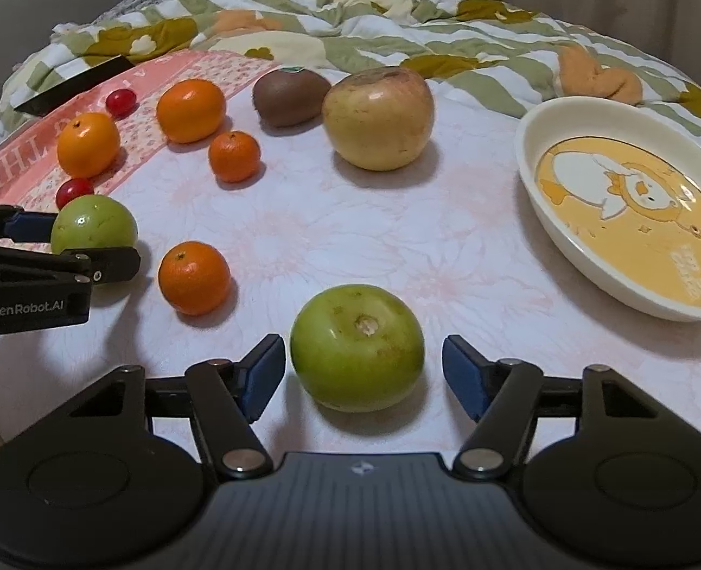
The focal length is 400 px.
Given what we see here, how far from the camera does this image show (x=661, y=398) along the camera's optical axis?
0.155 meters

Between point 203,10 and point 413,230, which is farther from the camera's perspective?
point 203,10

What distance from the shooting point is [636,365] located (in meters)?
0.167

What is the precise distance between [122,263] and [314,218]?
0.115 metres

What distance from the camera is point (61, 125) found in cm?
33.0

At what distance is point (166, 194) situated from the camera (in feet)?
0.863

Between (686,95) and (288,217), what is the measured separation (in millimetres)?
1013

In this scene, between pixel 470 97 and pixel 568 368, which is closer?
pixel 568 368

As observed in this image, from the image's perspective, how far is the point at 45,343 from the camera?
0.641 feet

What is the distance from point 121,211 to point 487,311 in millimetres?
205

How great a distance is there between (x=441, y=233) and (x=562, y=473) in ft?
0.609

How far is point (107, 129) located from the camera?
10.53 inches

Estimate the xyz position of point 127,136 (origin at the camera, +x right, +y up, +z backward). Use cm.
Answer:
(-20.8, 13.2, -31.7)

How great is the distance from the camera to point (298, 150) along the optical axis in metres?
0.280

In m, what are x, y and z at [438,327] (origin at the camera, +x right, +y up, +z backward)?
(0.042, -0.021, -0.192)

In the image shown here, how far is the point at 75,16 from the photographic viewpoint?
0.914 metres

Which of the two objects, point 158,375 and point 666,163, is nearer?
point 158,375

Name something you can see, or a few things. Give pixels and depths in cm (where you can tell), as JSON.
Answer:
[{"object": "cream oval dish", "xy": [529, 168]}, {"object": "table", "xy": [464, 249], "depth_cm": 21.8}, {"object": "yellowish apple", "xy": [378, 118], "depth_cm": 21.6}, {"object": "kiwi", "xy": [292, 97], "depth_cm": 27.5}]
